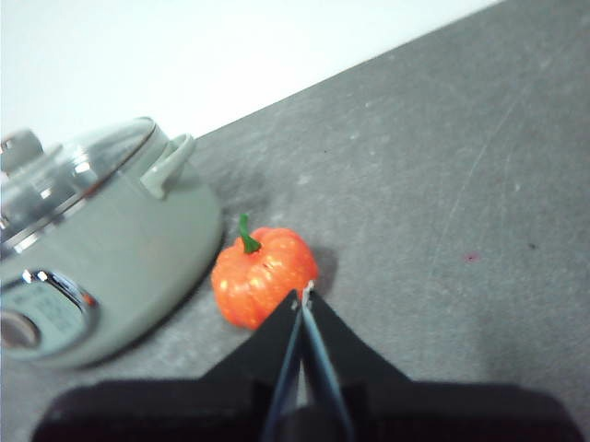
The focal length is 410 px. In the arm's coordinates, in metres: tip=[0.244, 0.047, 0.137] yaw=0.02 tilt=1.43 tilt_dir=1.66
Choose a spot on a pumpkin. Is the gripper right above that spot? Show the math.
Pumpkin: pixel (261, 274)
Spot straight below the gripper: below the picture
Gap right in the picture ≈ -0.065 m
Gap up in the picture ≈ 0.132 m
Picture right, in the arm's axes = (cos(yaw), sin(yaw)) = (cos(0.02), sin(0.02)) = (1.000, 0.020)
Picture up, in the arm's axes = (-sin(yaw), cos(yaw)) = (-0.020, 1.000)
Move = gap right · picture right + gap up · picture up = -0.065 · (1.000, 0.020) + 0.132 · (-0.020, 1.000) = (-0.068, 0.131) m
Target = tip + move = (0.244, 0.047) + (-0.068, 0.131) = (0.176, 0.178) m
Distance to move = √((-0.068)² + 0.131²) = 0.148 m
Lined up (within 0.02 m)? 0.148 ≥ 0.02, so no
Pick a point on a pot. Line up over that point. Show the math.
Pot: pixel (100, 250)
Spot straight below the gripper: below the picture
Gap right in the picture ≈ -0.185 m
Gap up in the picture ≈ 0.172 m
Picture right, in the arm's axes = (cos(yaw), sin(yaw)) = (cos(0.02), sin(0.02)) = (1.000, 0.020)
Picture up, in the arm's axes = (-sin(yaw), cos(yaw)) = (-0.020, 1.000)
Move = gap right · picture right + gap up · picture up = -0.185 · (1.000, 0.020) + 0.172 · (-0.020, 1.000) = (-0.188, 0.168) m
Target = tip + move = (0.244, 0.047) + (-0.188, 0.168) = (0.056, 0.215) m
Distance to move = √((-0.188)² + 0.168²) = 0.252 m
Lined up to begin with (within 0.02 m)? 0.252 ≥ 0.02, so no
